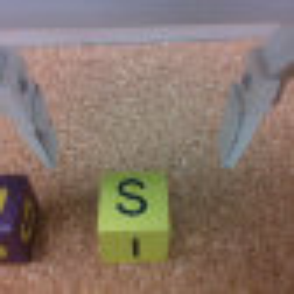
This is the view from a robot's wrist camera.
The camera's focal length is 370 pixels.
Q1. If the purple block near (15, 218) and the yellow block near (134, 218) were packed into a tray keeping their left-to-right order from the photo, which end would the yellow block near (134, 218) go in, left or right?
A1. right

Q2. To set a block down between the yellow block near (134, 218) and the purple block near (15, 218) in the image, which side of the purple block near (15, 218) should it go on, left or right?
A2. right

